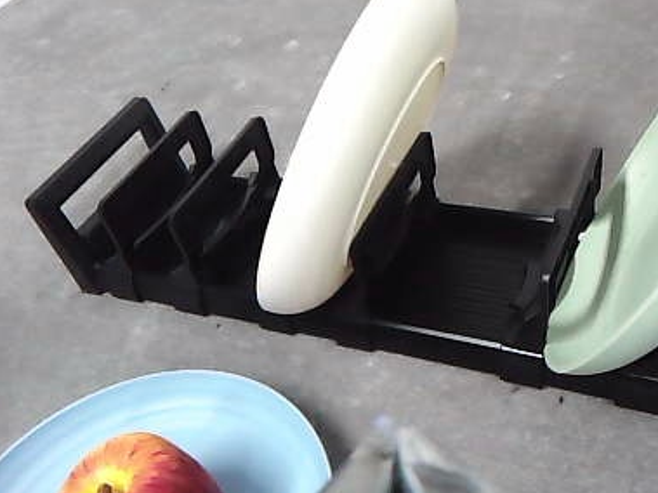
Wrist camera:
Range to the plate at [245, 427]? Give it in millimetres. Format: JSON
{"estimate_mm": 413}
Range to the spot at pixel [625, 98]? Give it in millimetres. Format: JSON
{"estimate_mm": 558}
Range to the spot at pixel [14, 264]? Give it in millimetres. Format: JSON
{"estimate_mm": 589}
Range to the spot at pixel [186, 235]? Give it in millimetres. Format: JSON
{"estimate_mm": 466}
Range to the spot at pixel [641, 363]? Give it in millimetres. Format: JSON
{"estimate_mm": 360}
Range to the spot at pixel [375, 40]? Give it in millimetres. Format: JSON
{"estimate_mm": 324}
